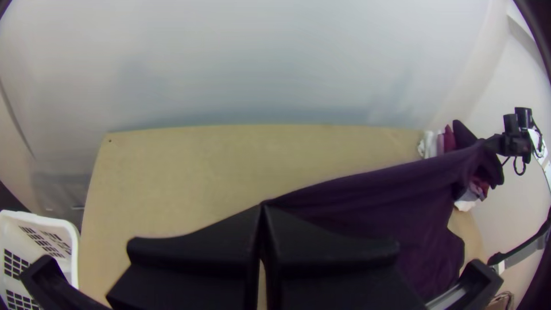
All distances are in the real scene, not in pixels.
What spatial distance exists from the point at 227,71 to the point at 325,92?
26.4 centimetres

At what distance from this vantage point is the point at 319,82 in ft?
1.50

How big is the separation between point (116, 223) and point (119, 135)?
238 mm

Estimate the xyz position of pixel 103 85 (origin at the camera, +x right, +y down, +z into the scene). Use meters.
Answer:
(-0.341, -0.158, 0.302)

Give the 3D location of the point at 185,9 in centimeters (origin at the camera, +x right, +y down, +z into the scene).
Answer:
(-13.4, -26.2, 25.5)

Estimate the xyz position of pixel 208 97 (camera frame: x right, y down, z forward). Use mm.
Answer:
(-119, -137, 415)

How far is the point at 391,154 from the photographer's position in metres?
0.54

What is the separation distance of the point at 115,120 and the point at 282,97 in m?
0.42

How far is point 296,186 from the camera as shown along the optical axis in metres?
0.40

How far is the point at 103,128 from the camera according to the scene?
0.38 m

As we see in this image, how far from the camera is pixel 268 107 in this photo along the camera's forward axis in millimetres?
480

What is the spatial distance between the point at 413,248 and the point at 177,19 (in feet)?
2.26

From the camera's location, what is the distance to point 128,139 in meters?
0.40

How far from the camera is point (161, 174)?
363 millimetres

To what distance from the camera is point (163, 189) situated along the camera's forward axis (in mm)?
344

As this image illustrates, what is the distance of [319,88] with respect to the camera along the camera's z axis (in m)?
0.47

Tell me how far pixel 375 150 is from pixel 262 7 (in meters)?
0.49

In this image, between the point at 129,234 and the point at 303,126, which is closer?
the point at 129,234

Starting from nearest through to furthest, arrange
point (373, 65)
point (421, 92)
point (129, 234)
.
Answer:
point (129, 234), point (373, 65), point (421, 92)

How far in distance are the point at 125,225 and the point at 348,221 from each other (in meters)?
0.43

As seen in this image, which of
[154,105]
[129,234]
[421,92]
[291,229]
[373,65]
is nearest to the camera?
[291,229]

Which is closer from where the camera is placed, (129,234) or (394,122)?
(129,234)
